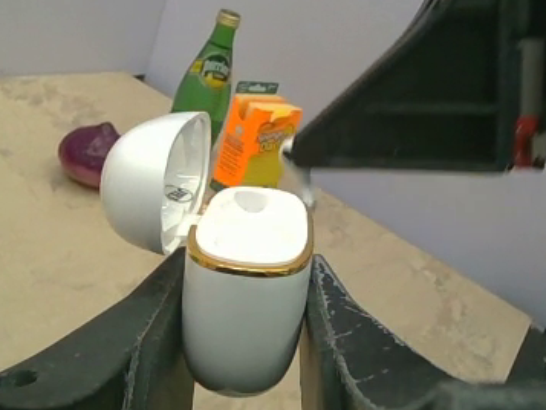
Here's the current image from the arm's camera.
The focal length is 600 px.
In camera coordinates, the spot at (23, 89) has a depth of seventy-seven centimetres.
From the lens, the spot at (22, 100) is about seventy-four centimetres away.
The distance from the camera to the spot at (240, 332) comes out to eleven centimetres.
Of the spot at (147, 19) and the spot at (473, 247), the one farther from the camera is the spot at (147, 19).
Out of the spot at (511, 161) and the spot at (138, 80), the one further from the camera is the spot at (138, 80).
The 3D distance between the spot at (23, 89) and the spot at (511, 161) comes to seventy centimetres.
